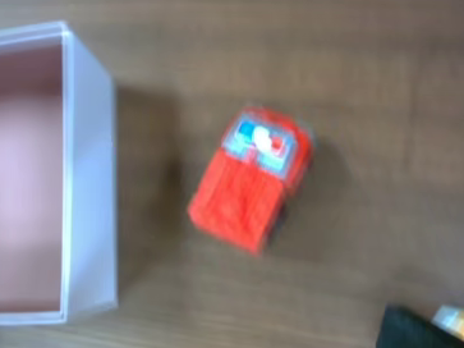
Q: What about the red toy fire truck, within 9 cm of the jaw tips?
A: nope
